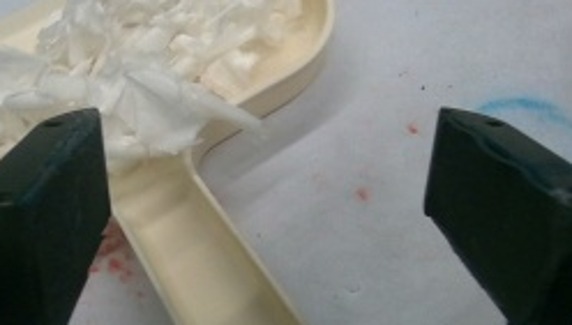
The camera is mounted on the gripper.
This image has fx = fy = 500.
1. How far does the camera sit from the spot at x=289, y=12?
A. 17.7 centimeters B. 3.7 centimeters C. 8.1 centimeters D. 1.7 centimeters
A
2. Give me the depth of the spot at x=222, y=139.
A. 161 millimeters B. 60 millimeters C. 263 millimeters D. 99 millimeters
A
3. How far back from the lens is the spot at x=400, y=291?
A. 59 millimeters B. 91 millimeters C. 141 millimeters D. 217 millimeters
C
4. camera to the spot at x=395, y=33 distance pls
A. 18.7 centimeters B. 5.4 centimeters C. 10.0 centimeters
A
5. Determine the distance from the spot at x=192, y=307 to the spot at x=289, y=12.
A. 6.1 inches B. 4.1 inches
B
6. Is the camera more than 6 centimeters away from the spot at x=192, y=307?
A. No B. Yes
B
